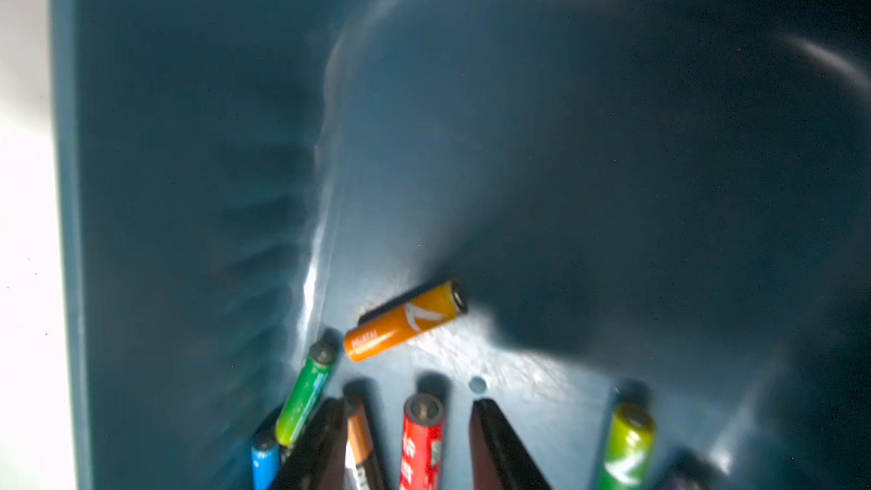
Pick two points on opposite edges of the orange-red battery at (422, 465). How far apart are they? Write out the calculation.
Physical size: about 1.3 cm
Edge pixels: (400, 464), (439, 467)
Size in the image = sqrt((439 - 400)^2 + (467 - 464)^2) = 39 px
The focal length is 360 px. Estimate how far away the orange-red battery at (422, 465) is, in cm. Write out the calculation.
Depth = focal length * physical size / size in the image = 360 * 1.3 / 39 = 12.0 cm
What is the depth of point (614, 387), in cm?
10.4
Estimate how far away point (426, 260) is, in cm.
11.3
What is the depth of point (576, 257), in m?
0.099
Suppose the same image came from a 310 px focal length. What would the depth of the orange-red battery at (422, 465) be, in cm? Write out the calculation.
Depth = focal length * physical size / size in the image = 310 * 1.3 / 39 = 10.3 cm
